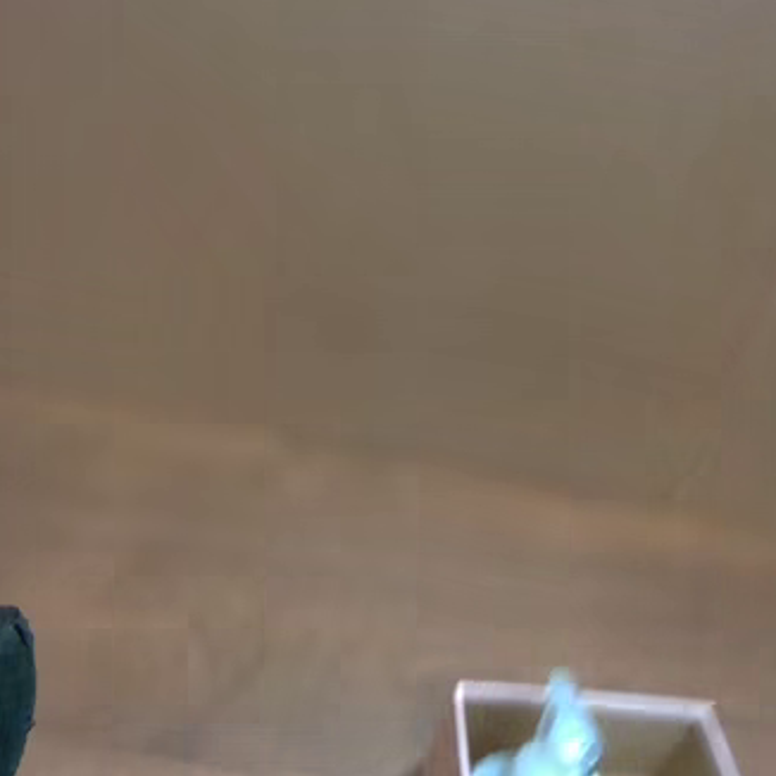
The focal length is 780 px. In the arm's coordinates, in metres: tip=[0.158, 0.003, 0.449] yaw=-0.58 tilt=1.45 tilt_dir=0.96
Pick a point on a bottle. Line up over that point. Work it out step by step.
Bottle: at (548, 748)
Spot straight below the gripper: below the image
Error right in the image ≈ 0.156 m
Error up in the image ≈ 0.188 m
Image right, in the arm's axes = (cos(yaw), sin(yaw)) = (cos(-0.58), sin(-0.58)) = (0.836, -0.548)
Image up, in the arm's axes = (-sin(yaw), cos(yaw)) = (0.548, 0.836)
Move = error right × image right + error up × image up = 0.156 × (0.836, -0.548) + 0.188 × (0.548, 0.836) = (0.233, 0.072) m
New position = tip + move = (0.158, 0.003) + (0.233, 0.072) = (0.391, 0.075) m
Length of the move = √(0.233² + 0.072²) = 0.244 m
Lined up already (within 0.02 m)? 0.244 ≥ 0.02, so no
